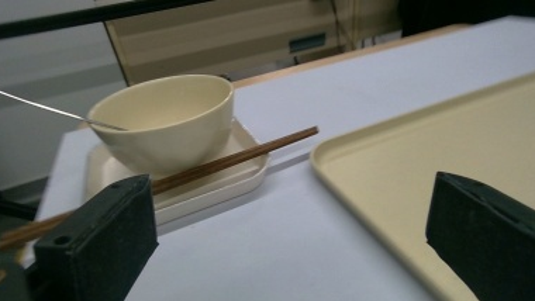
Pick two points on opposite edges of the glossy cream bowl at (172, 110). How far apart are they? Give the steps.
Real size ≈ 9.9 cm
Edge pixels: (104, 143), (231, 107)
Size in the image = √((231 - 104)² + (143 - 107)²) = 132 px
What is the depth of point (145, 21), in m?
1.257
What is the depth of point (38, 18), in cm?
86.0
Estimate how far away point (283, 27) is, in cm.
150.4
